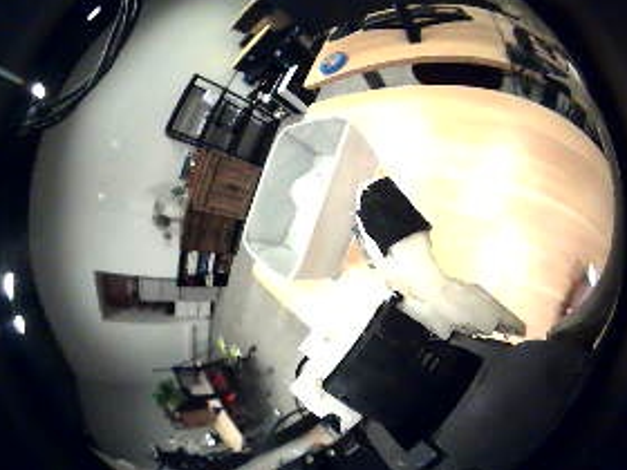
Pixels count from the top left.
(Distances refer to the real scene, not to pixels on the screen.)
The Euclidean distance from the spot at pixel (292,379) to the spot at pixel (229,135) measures 3.23 metres.
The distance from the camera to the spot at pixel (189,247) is 1.97 metres.
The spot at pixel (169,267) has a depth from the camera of 1.96 metres.
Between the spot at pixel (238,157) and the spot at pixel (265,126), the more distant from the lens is the spot at pixel (265,126).
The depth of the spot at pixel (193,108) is 1.62 metres.
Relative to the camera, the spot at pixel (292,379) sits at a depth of 1.43 metres.
